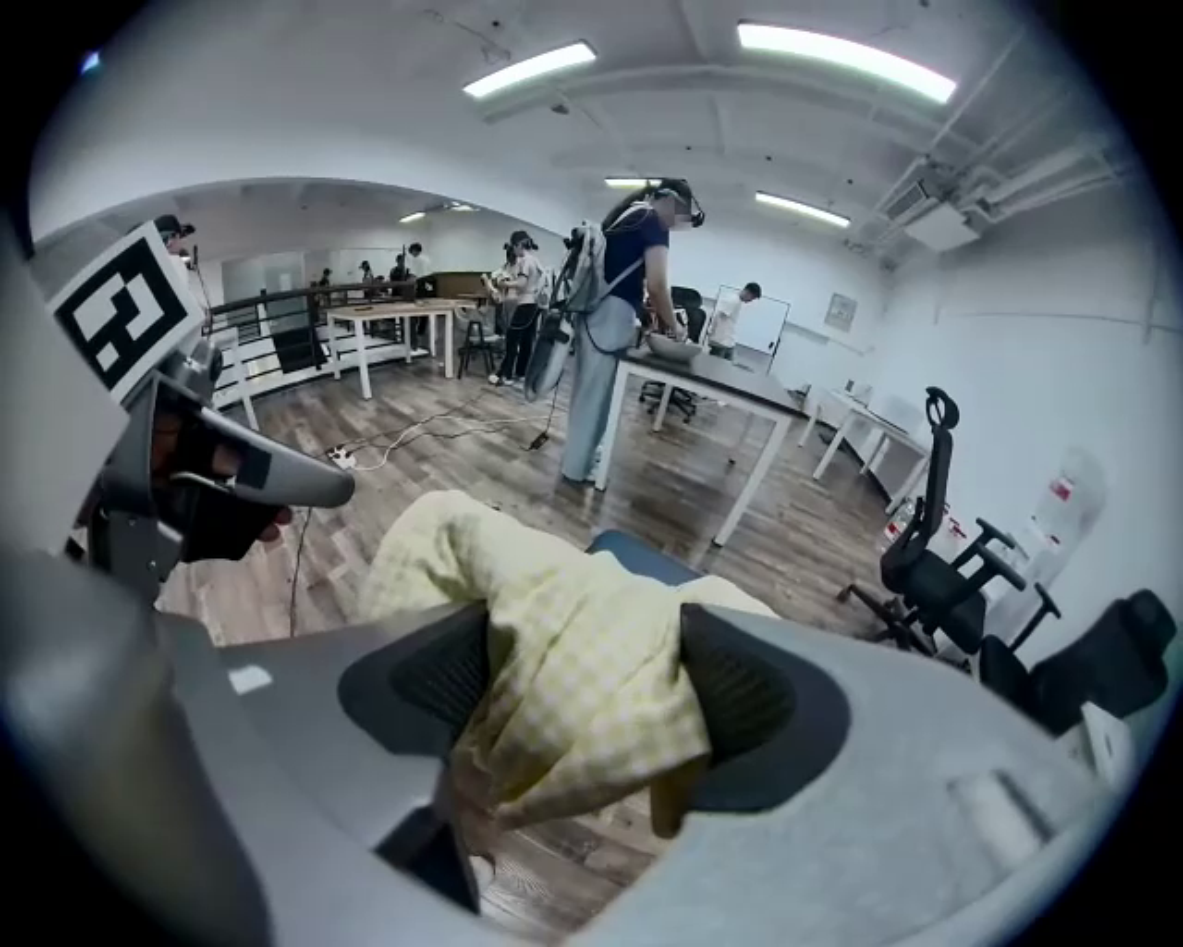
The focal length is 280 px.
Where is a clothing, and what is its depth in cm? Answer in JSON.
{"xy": [614, 320], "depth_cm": 110.6}
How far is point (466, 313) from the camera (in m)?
2.442
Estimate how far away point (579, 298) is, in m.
1.075
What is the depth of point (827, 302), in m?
3.052
